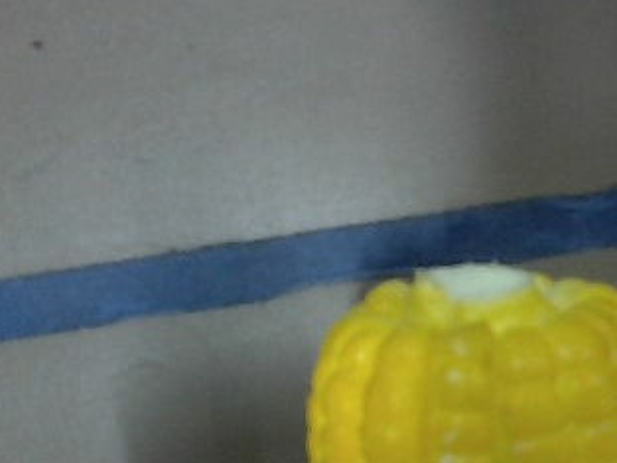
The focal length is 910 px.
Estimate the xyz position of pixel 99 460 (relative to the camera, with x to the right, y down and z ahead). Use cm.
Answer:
(-3.5, 3.9, 15.8)

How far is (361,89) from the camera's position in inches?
5.70

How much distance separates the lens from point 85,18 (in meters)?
0.15

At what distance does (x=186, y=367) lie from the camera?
0.504 ft

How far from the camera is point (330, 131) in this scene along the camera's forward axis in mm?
146

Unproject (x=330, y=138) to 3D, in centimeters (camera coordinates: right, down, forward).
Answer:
(0.4, -1.4, 14.6)

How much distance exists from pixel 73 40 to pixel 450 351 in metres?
0.08

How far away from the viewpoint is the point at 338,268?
0.487ft

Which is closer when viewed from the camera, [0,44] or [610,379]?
[610,379]

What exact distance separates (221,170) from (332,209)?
18 mm

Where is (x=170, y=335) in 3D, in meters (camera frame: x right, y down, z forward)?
(-0.022, 0.017, 0.153)

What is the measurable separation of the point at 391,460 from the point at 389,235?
0.05 m

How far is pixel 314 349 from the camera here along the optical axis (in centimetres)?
15.1

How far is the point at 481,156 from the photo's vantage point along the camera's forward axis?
14.4 cm

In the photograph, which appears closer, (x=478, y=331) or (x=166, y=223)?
(x=478, y=331)

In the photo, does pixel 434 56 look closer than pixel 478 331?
No

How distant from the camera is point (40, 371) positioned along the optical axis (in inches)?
6.16

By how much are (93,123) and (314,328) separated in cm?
4.7

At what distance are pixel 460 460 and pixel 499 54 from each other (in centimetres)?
6.8

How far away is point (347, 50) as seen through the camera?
14.4 centimetres
